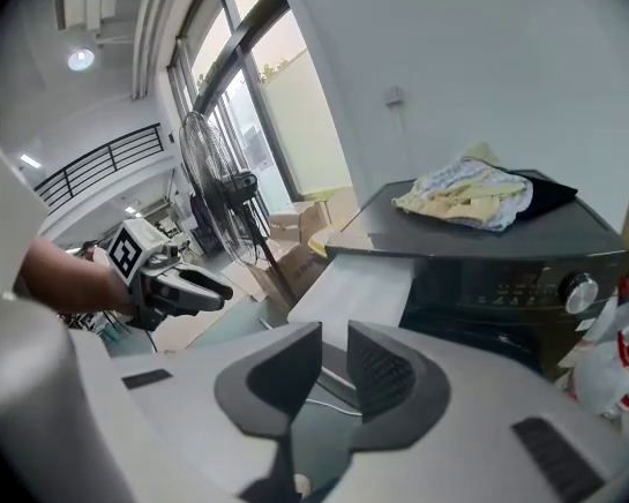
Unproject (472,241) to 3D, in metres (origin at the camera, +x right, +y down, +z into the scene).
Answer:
(0.251, -0.011, 0.213)

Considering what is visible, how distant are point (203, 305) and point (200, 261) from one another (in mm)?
4572

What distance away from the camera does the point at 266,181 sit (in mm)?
2154

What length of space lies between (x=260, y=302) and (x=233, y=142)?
211.7cm

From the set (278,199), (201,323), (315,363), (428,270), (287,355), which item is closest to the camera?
(287,355)

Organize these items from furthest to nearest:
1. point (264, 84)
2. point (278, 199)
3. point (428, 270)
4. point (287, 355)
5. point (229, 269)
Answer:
point (229, 269) > point (278, 199) > point (264, 84) > point (428, 270) > point (287, 355)

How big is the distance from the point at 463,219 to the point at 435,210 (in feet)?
0.188

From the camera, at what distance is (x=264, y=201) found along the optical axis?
244.8 centimetres

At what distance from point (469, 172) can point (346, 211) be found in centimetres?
130.1

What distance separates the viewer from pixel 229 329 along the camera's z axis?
157.9 centimetres

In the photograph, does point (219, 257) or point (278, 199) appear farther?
point (219, 257)

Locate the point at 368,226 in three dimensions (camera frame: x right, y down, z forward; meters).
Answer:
(0.129, -0.059, 0.398)

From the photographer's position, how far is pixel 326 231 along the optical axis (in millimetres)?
1218

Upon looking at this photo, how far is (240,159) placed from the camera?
218.5cm

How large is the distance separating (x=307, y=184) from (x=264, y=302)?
1.309 metres

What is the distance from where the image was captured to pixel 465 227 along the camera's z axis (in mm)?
245

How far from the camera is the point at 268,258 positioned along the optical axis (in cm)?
101.7

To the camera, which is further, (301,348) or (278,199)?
(278,199)

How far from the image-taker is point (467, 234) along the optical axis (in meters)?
0.230

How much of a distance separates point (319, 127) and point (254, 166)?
1.179 metres

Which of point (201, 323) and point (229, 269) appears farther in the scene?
point (229, 269)

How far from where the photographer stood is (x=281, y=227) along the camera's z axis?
160.8cm

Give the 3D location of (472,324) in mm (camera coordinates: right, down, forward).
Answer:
(279, 141, 231)
